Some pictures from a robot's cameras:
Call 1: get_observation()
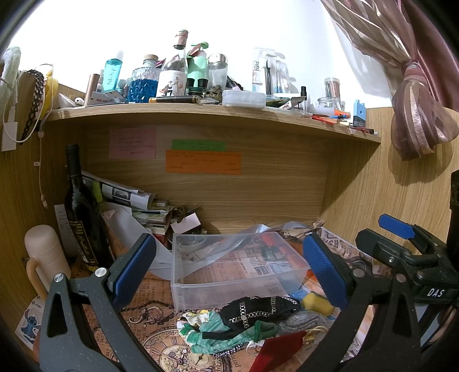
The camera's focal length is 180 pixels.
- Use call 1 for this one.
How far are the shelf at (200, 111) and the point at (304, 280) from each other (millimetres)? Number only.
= 403
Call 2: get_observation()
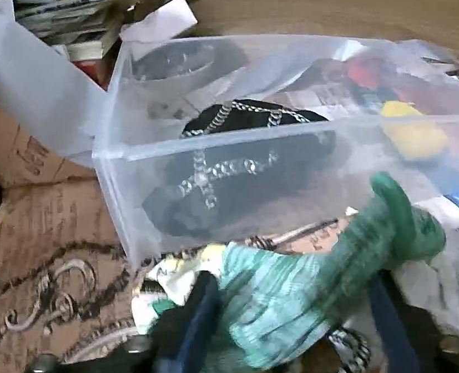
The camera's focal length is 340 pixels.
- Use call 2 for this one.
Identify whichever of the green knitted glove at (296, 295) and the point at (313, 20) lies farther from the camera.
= point at (313, 20)
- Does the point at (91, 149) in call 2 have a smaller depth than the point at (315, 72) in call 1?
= Yes.
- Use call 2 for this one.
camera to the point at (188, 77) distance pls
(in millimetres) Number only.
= 299
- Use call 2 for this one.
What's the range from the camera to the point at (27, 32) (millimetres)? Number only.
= 220
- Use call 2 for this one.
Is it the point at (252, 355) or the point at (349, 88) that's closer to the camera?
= point at (252, 355)
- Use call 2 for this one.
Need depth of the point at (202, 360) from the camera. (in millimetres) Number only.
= 92
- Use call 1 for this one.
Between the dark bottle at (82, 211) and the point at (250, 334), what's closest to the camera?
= point at (250, 334)
